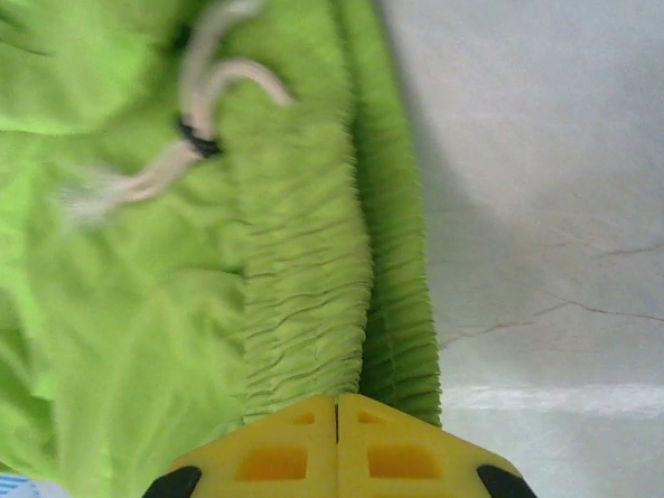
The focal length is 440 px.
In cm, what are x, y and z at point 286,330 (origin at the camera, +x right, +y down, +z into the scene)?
(-1.3, 2.4, 12.7)

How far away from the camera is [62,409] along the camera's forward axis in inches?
8.77

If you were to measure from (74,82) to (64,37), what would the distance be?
0.65 inches

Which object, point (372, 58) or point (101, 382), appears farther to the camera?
point (101, 382)

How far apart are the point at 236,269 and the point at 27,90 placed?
105 mm

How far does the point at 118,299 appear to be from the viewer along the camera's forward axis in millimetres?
207

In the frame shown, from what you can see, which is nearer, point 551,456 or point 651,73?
point 651,73

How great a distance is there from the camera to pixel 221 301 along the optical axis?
171 mm

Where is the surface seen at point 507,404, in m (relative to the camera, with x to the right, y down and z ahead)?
(0.059, 0.052, 0.146)

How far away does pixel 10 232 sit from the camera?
0.247 metres

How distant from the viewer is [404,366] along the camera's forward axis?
121mm

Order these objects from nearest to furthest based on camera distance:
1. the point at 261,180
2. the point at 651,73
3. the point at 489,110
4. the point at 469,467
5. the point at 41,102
1. the point at 469,467
2. the point at 651,73
3. the point at 489,110
4. the point at 261,180
5. the point at 41,102

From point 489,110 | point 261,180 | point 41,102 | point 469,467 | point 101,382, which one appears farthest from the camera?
point 101,382

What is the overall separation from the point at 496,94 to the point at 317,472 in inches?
4.23

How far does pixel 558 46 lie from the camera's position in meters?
0.111

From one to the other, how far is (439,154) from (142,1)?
0.104 metres

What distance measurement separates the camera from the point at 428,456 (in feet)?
0.224

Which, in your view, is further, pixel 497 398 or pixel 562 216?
pixel 497 398

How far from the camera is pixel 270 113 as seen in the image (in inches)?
5.77

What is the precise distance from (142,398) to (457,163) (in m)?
0.166

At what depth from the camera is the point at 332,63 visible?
0.137 m

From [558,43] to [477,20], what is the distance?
2.2cm

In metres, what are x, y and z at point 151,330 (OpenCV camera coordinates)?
(-0.080, 0.036, 0.193)
